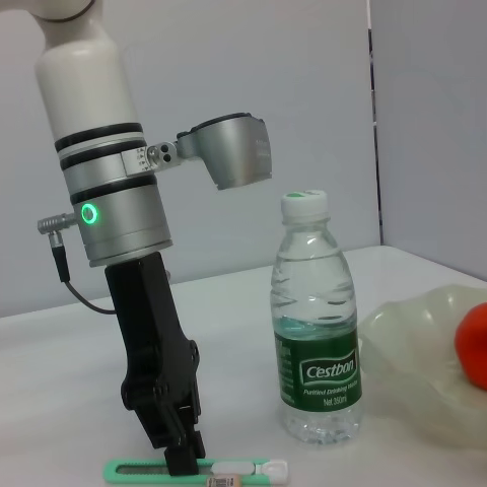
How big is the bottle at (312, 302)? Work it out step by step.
Real size ≈ 18.0 cm
Edge pixels: (302, 192), (326, 444)
Apparent size = √((326 − 302)² + (444 − 192)²) = 253 px
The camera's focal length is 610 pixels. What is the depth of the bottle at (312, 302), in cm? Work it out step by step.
Depth = focal length × real size ÷ apparent size = 610 × 18.0 ÷ 253 = 43.4 cm
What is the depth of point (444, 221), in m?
0.798
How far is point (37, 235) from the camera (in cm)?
83.2
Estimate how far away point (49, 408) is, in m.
0.554
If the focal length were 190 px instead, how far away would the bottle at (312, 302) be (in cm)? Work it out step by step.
Depth = focal length × real size ÷ apparent size = 190 × 18.0 ÷ 253 = 13.5 cm
